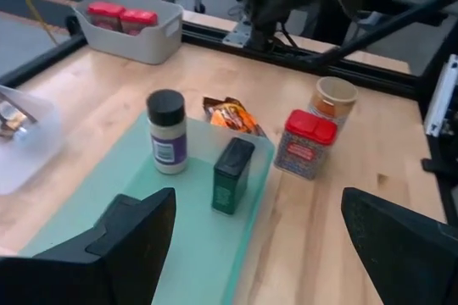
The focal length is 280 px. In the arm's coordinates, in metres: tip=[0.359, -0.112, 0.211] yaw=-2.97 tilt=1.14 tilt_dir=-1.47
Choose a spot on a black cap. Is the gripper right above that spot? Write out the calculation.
Black cap: at (166, 108)
Spot straight below the gripper: below the image
Offset right in the image ≈ -0.070 m
Offset up in the image ≈ 0.192 m
Image right, in the arm's axes = (cos(yaw), sin(yaw)) = (cos(-2.97), sin(-2.97)) = (-0.985, -0.171)
Image up, in the arm's axes = (-sin(yaw), cos(yaw)) = (0.171, -0.985)
Move = offset right × image right + offset up × image up = -0.070 × (-0.985, -0.171) + 0.192 × (0.171, -0.985) = (0.102, -0.177) m
Goal = tip + move = (0.359, -0.112) + (0.102, -0.177) = (0.461, -0.289) m
Distance to move = √(0.102² + (-0.177)²) = 0.204 m
Lined up (within 0.02 m)? 0.204 ≥ 0.02, so no
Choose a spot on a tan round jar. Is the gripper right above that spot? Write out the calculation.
Tan round jar: at (333, 98)
Spot straight below the gripper: below the image
Offset right in the image ≈ 0.136 m
Offset up in the image ≈ 0.237 m
Image right, in the arm's axes = (cos(yaw), sin(yaw)) = (cos(-2.97), sin(-2.97)) = (-0.985, -0.171)
Image up, in the arm's axes = (-sin(yaw), cos(yaw)) = (0.171, -0.985)
Move = offset right × image right + offset up × image up = 0.136 × (-0.985, -0.171) + 0.237 × (0.171, -0.985) = (-0.093, -0.257) m
Goal = tip + move = (0.359, -0.112) + (-0.093, -0.257) = (0.266, -0.369) m
Distance to move = √((-0.093)² + (-0.257)²) = 0.273 m
Lined up (within 0.02 m)? 0.273 ≥ 0.02, so no
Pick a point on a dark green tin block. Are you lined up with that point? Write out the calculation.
Dark green tin block: at (232, 173)
Spot straight below the gripper: below the image
Offset right in the image ≈ 0.009 m
Offset up in the image ≈ 0.130 m
Image right, in the arm's axes = (cos(yaw), sin(yaw)) = (cos(-2.97), sin(-2.97)) = (-0.985, -0.171)
Image up, in the arm's axes = (-sin(yaw), cos(yaw)) = (0.171, -0.985)
Move = offset right × image right + offset up × image up = 0.009 × (-0.985, -0.171) + 0.130 × (0.171, -0.985) = (0.013, -0.130) m
Goal = tip + move = (0.359, -0.112) + (0.013, -0.130) = (0.372, -0.242) m
Distance to move = √(0.013² + (-0.130)²) = 0.131 m
Lined up (within 0.02 m)? 0.131 ≥ 0.02, so no
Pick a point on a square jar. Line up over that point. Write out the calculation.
Square jar: at (304, 145)
Spot straight below the gripper: below the image
Offset right in the image ≈ 0.108 m
Offset up in the image ≈ 0.202 m
Image right, in the arm's axes = (cos(yaw), sin(yaw)) = (cos(-2.97), sin(-2.97)) = (-0.985, -0.171)
Image up, in the arm's axes = (-sin(yaw), cos(yaw)) = (0.171, -0.985)
Move = offset right × image right + offset up × image up = 0.108 × (-0.985, -0.171) + 0.202 × (0.171, -0.985) = (-0.072, -0.217) m
Goal = tip + move = (0.359, -0.112) + (-0.072, -0.217) = (0.287, -0.329) m
Distance to move = √((-0.072)² + (-0.217)²) = 0.229 m
Lined up to begin with (within 0.02 m)? 0.229 ≥ 0.02, so no
